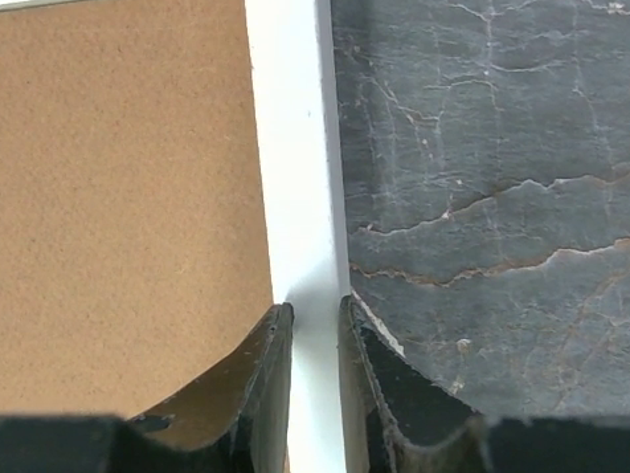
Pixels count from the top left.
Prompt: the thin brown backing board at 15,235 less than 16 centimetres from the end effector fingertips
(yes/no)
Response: yes

